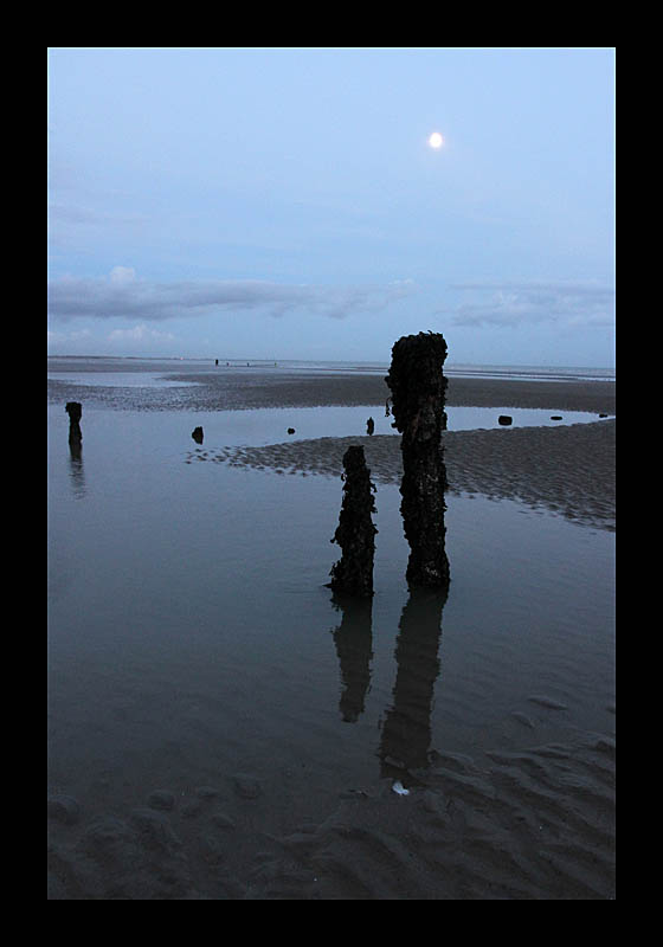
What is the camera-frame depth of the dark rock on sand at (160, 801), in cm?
562.5
